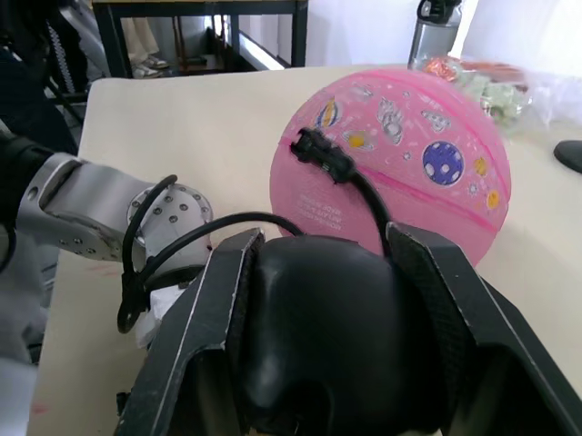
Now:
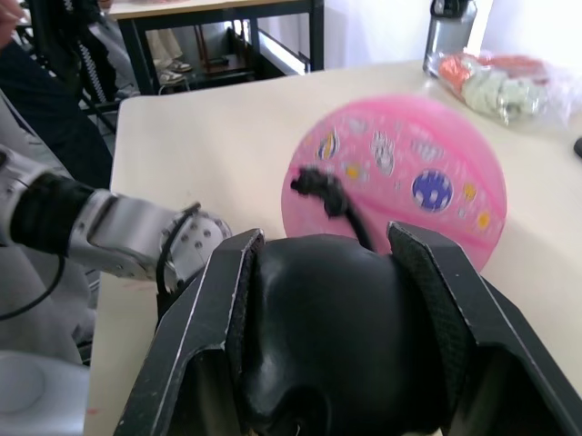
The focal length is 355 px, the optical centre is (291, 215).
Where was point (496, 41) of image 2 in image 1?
[477, 49]
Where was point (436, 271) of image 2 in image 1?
on the gripper
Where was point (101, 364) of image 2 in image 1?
[52, 359]
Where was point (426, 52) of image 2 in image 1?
[411, 54]
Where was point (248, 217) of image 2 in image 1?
[228, 203]
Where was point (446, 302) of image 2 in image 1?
on the gripper
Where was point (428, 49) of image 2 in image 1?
[413, 52]
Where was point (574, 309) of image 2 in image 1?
[569, 305]
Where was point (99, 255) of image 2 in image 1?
[55, 226]
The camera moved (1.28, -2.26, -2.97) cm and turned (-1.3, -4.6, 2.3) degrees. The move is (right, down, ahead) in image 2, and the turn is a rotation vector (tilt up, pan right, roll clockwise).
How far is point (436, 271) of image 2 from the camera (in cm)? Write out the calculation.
In image 1: it moves with the camera, so can't triangulate
Depth by eye ~ 6.8 cm
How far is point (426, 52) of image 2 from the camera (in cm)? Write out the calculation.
In image 1: (411, 54)
Lens distortion: small
With the camera's turn undone = (411, 54) rotated by (1.3, 4.6, -2.3) degrees = (438, 34)
Disparity in y = 34 - 52 = -18 px
Pixels from centre = 34 - 215 = -181 px
Depth = (focal length * move down - pixels from centre * move ahead) / disparity = (355 * (-2.26) - (-181) * (-2.97)) / (-18) = (-802.3 - 537.57) / (-18) = -1339.87 / (-18) = 74.4 cm
